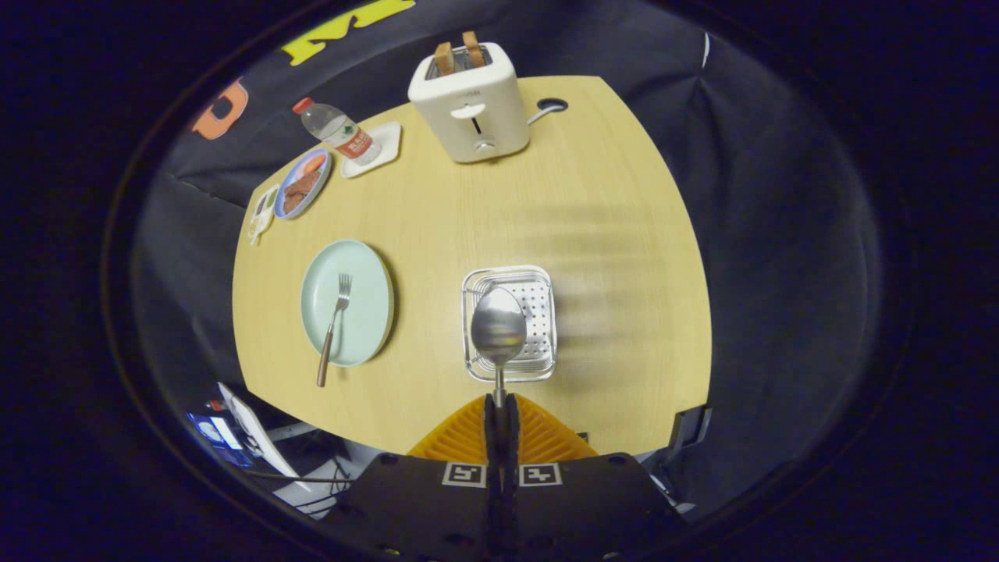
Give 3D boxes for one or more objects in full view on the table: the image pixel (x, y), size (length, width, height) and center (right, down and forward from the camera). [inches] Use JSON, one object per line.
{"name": "light green plate", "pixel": [361, 329], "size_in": [8.6, 8.1, 0.6], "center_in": [-9.8, 1.4, 13.2]}

